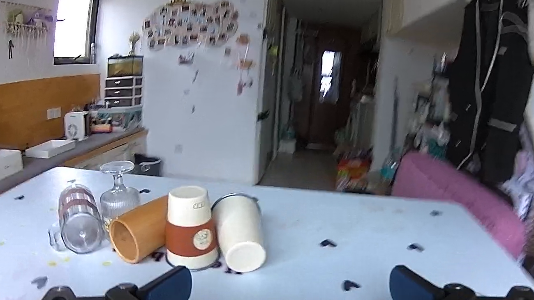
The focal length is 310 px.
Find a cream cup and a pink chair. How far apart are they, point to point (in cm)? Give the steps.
Cream cup: pixel (241, 232), depth: about 40.5 cm
Pink chair: pixel (463, 203), depth: about 74.5 cm
Offset in the image plane: about 53.6 cm
Depth offset = 74.5 - 40.5 = 34.0 cm
Straight-line distance = sqrt(offset in the image plane^2 + depth offset^2) = sqrt(53.6^2 + 34.0^2) = 63.5 cm
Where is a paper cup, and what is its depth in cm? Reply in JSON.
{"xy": [192, 228], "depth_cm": 38.9}
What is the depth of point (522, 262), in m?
0.637
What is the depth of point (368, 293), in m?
0.387
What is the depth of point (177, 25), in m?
2.317
